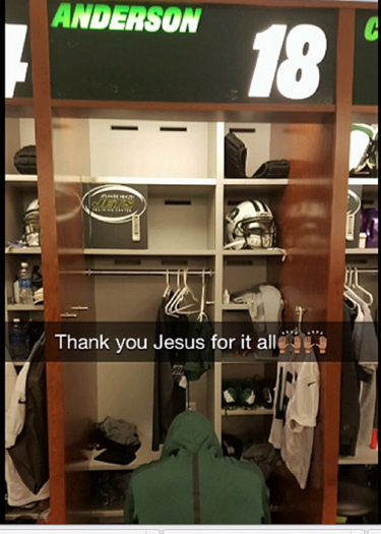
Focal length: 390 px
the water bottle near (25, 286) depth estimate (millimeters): 1859
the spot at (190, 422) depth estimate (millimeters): 1298
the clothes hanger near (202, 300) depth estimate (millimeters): 2022
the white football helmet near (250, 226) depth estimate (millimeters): 1967
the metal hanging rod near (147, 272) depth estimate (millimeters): 2065
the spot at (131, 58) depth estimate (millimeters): 1250
